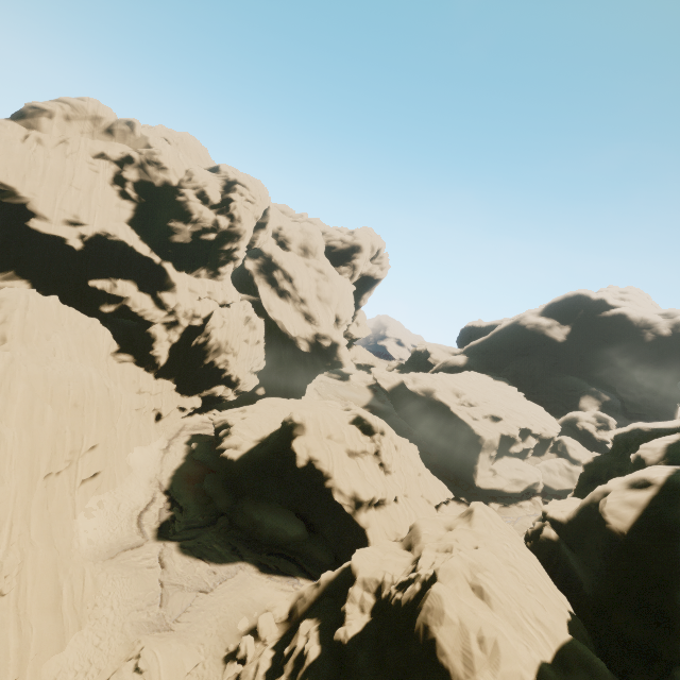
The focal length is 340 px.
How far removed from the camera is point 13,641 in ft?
53.6

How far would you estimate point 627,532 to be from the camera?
20938mm

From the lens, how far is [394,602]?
56.7 feet

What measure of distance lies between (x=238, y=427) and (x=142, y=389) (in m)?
14.5

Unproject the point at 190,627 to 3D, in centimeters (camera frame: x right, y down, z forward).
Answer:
(-950, 1829, 2164)

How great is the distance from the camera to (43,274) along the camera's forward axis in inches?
1635

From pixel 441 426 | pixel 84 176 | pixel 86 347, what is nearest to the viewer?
pixel 86 347

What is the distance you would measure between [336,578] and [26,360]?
1165 inches

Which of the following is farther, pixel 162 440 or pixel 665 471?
pixel 162 440

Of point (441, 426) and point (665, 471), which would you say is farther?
point (441, 426)

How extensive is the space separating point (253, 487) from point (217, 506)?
3.75m

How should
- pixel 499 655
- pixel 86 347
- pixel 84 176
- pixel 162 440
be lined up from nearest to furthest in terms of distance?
pixel 499 655 → pixel 86 347 → pixel 162 440 → pixel 84 176

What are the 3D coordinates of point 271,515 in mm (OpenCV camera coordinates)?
(-6324, 16227, 31375)

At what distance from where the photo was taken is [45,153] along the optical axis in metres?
42.9

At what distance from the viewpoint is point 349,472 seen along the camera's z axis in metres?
32.1

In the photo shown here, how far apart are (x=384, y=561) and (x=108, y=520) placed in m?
22.7

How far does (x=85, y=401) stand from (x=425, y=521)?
29015 mm

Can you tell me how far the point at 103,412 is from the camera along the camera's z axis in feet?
96.7

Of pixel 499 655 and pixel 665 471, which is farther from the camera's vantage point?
pixel 665 471

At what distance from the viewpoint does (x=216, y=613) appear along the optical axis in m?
22.8

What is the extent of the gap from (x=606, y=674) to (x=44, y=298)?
5169 centimetres

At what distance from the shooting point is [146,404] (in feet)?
134

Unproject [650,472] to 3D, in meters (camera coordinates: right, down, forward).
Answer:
(21.99, 9.36, 24.06)
